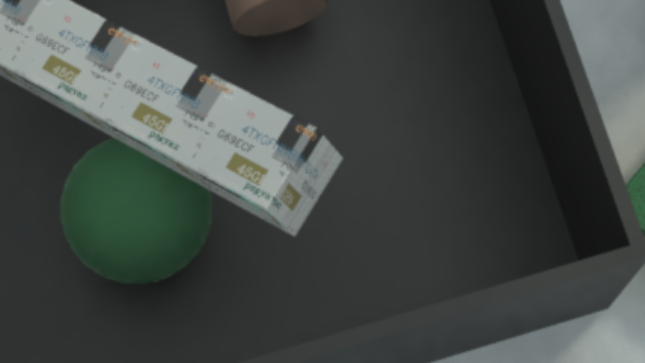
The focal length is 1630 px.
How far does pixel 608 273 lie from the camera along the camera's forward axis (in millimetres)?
705

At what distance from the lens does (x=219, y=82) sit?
0.720 m

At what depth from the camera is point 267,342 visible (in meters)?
0.806

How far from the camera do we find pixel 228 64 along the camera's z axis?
2.770ft

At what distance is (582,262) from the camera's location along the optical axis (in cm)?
69.4

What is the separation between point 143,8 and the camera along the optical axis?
853mm

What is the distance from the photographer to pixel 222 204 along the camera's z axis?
82.5cm

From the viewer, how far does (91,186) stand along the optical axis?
0.759m
